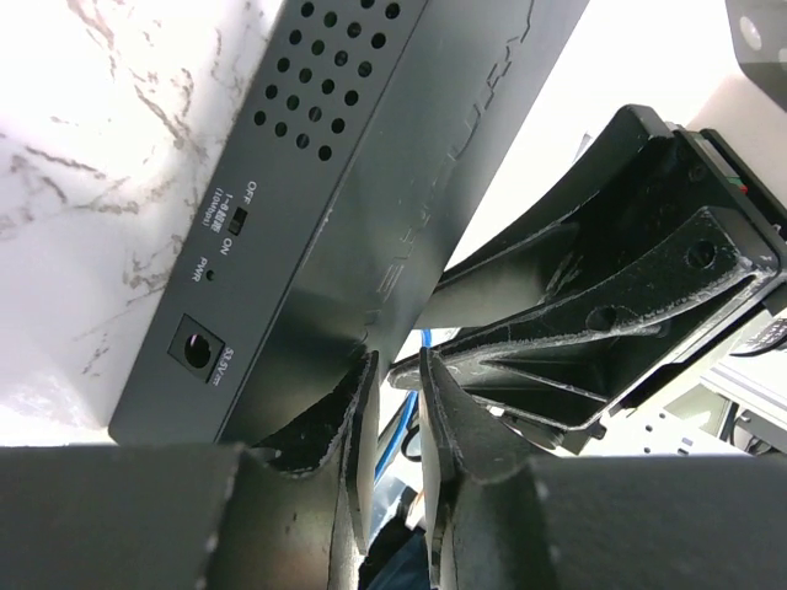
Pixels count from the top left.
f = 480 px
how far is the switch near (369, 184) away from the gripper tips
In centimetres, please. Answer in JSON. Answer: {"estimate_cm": 6.9}
